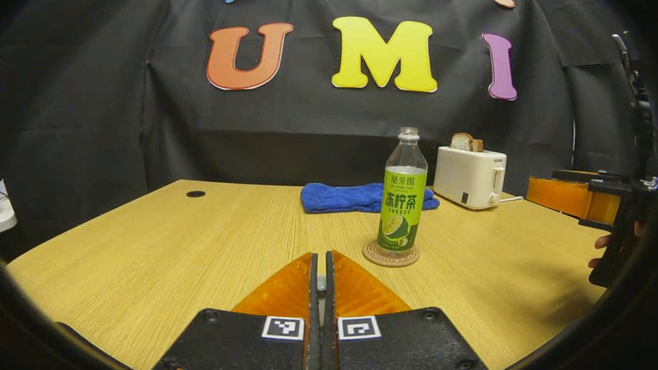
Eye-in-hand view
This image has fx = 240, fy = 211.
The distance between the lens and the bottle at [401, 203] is 29.1 cm.
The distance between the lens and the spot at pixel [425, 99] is 63.4 cm.
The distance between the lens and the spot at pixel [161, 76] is 60.5 cm.
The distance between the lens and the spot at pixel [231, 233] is 37.3 cm.
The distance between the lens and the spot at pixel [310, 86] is 64.2 cm.
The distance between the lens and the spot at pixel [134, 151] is 62.7 cm.
